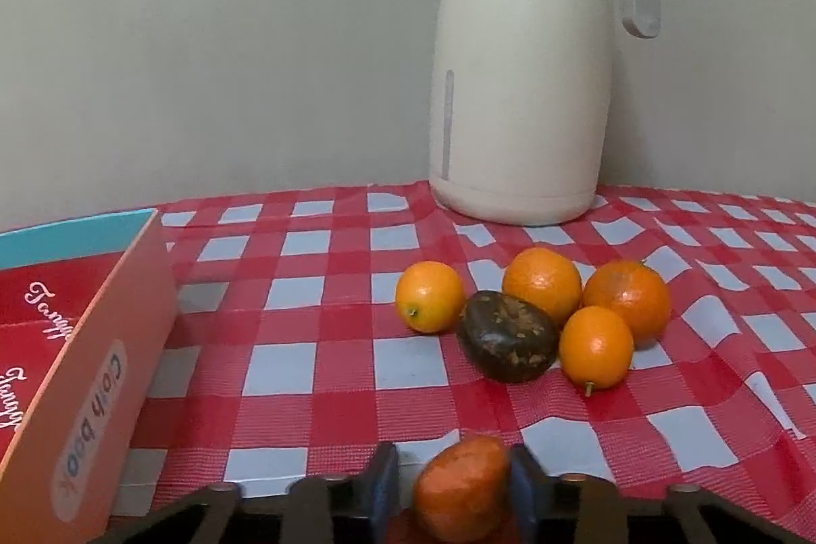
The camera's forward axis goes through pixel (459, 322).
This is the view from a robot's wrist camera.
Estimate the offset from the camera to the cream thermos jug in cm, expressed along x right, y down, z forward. 4.3, -16.2, 27.8
